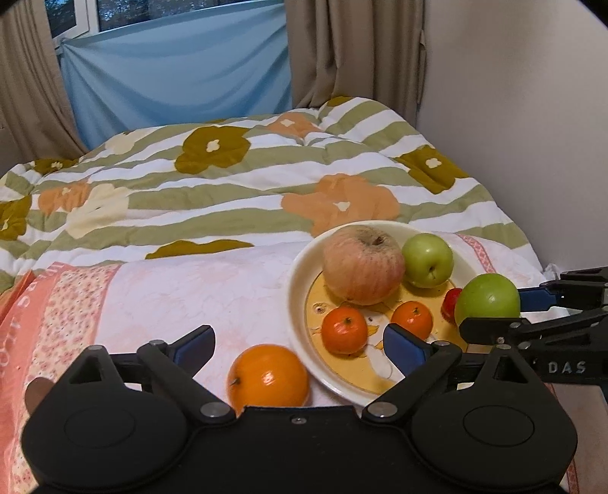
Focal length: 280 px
the big reddish apple seen at (363,264) vs the large orange seen at (268,376) nearer: The large orange
measured depth of the cream plate seen at (300,300): 25.5cm
the striped flowered quilt seen at (228,182) distance from lens: 72.3cm
distance the striped flowered quilt seen at (228,182) to the cream plate seen at (300,300): 56.4cm
distance from camera to the small green apple seen at (428,260): 24.0cm
range to the large green apple seen at (487,296): 16.0cm
measured depth of pixel (438,174): 73.5cm
depth reading for the pink cloth seen at (171,289): 28.1cm
